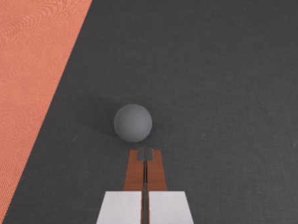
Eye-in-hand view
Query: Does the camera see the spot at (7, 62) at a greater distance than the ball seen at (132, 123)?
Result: Yes
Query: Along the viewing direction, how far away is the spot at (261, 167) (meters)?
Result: 0.274 meters
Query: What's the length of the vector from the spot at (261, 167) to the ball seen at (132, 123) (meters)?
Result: 0.219 meters
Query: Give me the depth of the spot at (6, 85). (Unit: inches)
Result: 64.6 inches
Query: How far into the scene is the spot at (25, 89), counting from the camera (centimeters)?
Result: 158.9 centimeters
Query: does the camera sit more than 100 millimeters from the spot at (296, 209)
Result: Yes
